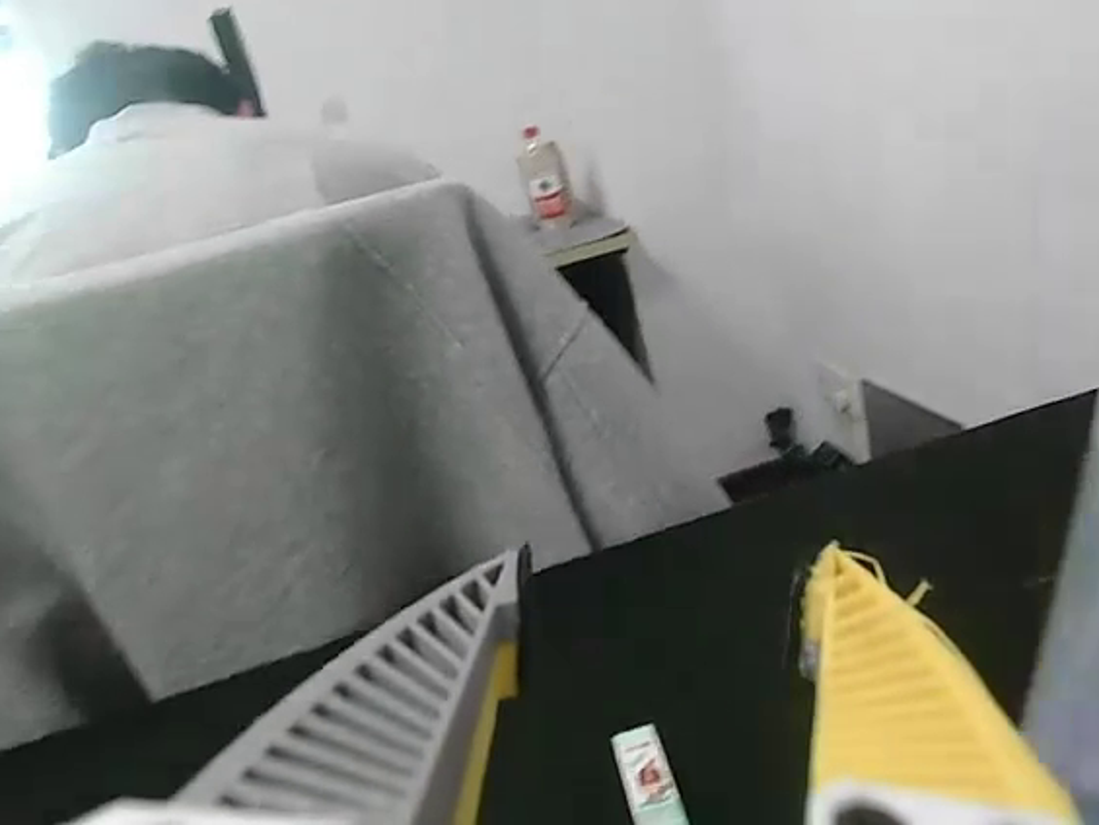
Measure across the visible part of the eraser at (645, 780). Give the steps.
Real span ≈ 1.9 cm
Opposite edges: (623, 788), (671, 772)
Span in the image = √((671 - 623)² + (788 - 772)²) = 51 px
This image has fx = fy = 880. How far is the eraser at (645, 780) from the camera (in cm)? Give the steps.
Distance = focal length × real span / span in the image = 880 × 1.9 / 51 = 32.8 cm
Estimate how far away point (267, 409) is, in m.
0.504
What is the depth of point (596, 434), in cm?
57.8
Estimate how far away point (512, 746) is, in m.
0.380
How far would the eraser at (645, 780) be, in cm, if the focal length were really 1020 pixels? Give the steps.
Distance = focal length × real span / span in the image = 1020 × 1.9 / 51 = 38.0 cm
